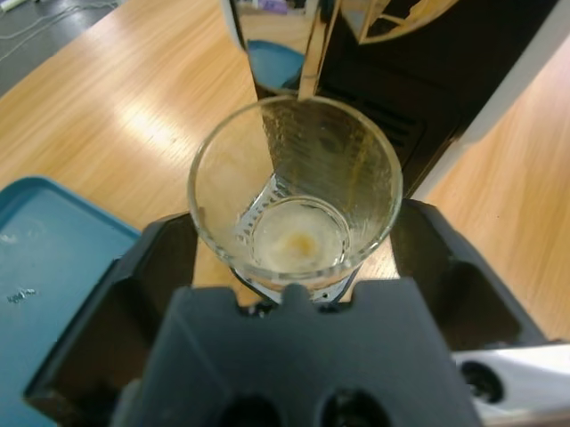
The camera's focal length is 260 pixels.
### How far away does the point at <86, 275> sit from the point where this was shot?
I'd say 0.190 meters.

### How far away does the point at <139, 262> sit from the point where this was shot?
I'd say 0.078 meters.

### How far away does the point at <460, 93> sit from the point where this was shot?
I'd say 0.075 meters.

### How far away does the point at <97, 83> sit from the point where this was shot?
I'd say 0.268 meters.

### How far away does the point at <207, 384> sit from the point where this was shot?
I'd say 0.043 meters.

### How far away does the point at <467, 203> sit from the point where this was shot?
I'd say 0.201 meters.

